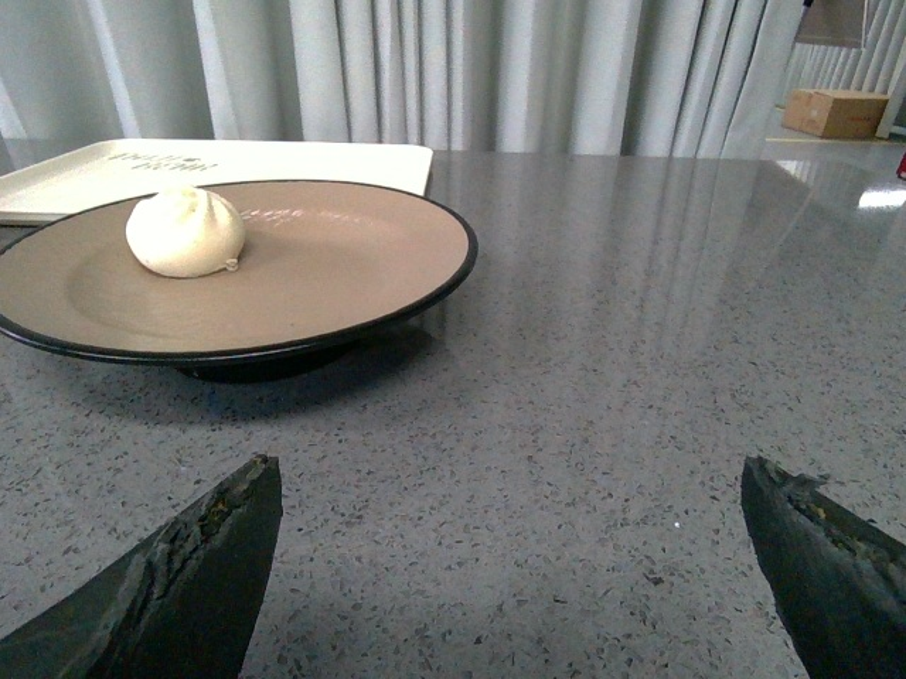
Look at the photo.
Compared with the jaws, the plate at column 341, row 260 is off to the left.
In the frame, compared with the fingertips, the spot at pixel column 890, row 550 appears lower.
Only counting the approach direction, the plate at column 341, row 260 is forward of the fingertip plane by 22.5 centimetres.
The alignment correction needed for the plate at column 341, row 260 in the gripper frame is 7.2 centimetres to the left and 4.8 centimetres down.
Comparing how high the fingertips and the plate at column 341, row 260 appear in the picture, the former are lower.
